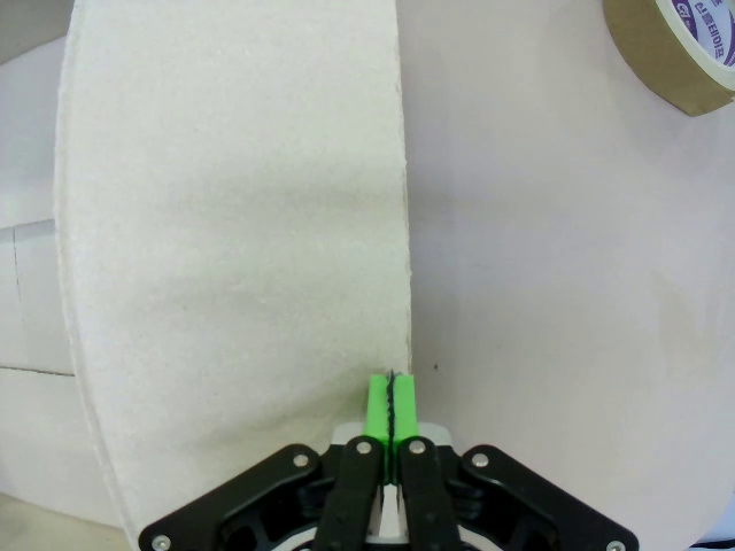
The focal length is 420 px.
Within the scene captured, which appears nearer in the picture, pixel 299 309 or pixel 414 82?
pixel 299 309

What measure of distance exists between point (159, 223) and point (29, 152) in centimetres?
16.8

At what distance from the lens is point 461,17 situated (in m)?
0.19

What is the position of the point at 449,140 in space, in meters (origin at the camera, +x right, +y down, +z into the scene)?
(0.042, -0.076, 0.201)

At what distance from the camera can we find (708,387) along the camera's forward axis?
23.1 cm

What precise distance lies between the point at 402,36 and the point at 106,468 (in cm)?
25.2

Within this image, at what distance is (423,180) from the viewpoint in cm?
20.3

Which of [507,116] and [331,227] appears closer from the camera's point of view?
[331,227]

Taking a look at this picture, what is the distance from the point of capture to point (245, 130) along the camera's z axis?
12.6cm

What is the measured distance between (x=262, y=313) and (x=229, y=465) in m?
0.06

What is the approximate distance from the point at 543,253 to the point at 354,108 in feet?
0.44

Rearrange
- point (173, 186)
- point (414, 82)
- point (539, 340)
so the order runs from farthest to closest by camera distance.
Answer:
1. point (539, 340)
2. point (414, 82)
3. point (173, 186)

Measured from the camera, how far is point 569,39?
0.637 ft

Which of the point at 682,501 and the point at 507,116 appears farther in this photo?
the point at 682,501

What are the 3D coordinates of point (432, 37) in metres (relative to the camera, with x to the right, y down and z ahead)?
(0.035, -0.135, 0.192)

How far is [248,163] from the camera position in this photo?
5.05 inches

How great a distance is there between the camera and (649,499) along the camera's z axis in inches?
9.56

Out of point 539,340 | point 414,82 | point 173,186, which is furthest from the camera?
point 539,340

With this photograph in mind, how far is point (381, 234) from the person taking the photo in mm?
144

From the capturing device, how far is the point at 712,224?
0.21 meters

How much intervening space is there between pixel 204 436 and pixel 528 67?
24.3 centimetres

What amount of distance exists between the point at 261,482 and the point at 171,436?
0.07m

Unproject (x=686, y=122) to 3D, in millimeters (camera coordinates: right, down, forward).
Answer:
(218, -112, 203)
